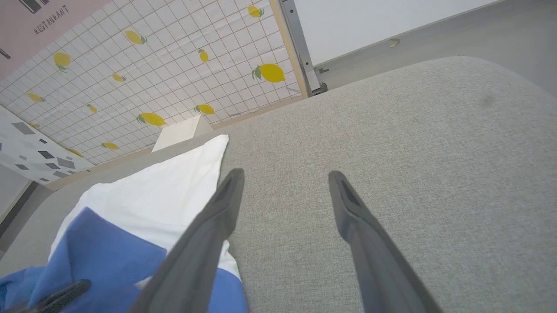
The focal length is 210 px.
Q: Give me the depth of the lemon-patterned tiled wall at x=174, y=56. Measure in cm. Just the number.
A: 78.4
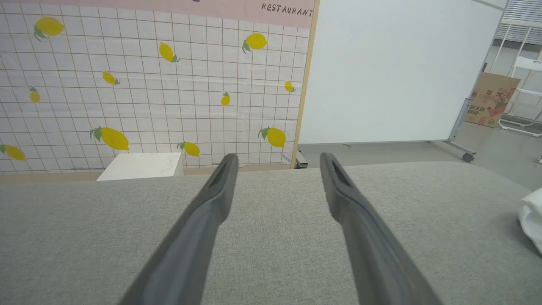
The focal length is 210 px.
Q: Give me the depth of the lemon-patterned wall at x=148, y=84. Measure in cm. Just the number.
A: 68.7
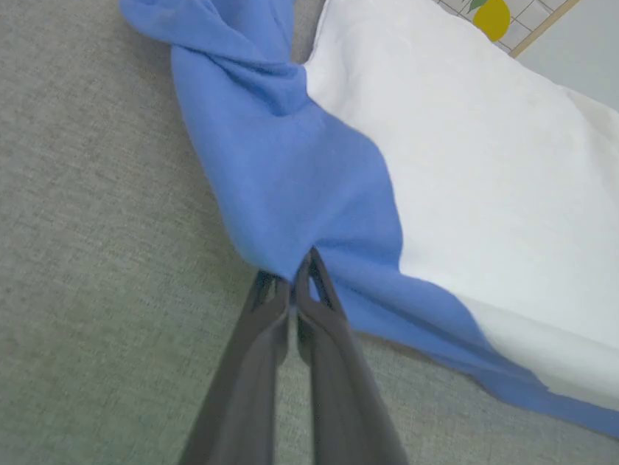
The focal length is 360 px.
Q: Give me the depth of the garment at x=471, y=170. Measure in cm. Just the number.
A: 22.5
